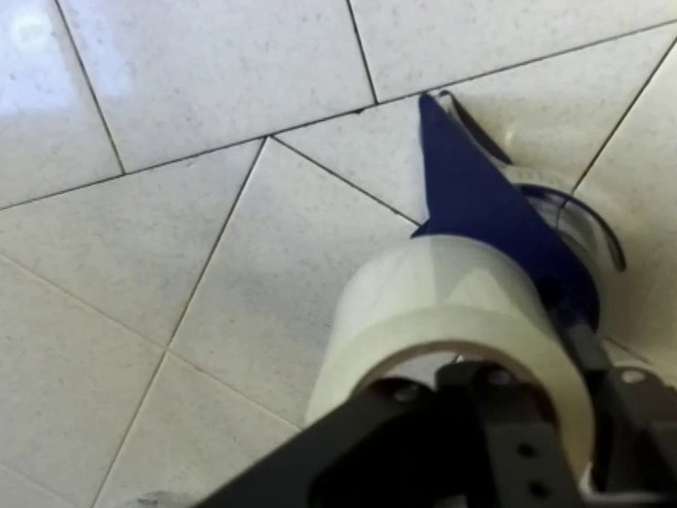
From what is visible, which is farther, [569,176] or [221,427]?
[221,427]

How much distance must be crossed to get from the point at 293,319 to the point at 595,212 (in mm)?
127

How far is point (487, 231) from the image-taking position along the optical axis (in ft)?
0.598

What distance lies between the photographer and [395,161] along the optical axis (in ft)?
0.790

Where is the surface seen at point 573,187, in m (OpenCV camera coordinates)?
(0.084, -0.024, 0.226)

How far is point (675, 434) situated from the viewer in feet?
0.315

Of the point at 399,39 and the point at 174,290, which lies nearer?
the point at 399,39

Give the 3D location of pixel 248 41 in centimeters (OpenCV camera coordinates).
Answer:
(-3.2, -7.7, 24.3)

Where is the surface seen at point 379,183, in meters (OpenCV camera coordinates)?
(0.016, -0.026, 0.245)

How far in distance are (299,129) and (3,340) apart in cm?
17.6

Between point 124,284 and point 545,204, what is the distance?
178mm

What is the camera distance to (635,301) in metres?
0.231

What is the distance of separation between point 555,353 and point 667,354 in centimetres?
13.5

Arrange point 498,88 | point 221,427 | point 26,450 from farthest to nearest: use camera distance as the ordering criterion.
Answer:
point 26,450 > point 221,427 > point 498,88

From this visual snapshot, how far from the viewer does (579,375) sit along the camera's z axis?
5.02 inches

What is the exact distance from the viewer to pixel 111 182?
27.5cm

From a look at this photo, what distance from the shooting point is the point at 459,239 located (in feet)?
0.583

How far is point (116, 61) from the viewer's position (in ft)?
0.851

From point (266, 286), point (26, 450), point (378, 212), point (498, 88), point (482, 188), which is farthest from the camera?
point (26, 450)

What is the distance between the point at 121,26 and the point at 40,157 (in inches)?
2.58

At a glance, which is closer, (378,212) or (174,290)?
(378,212)

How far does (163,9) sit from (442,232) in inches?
5.50

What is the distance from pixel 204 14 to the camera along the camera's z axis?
24.5 cm
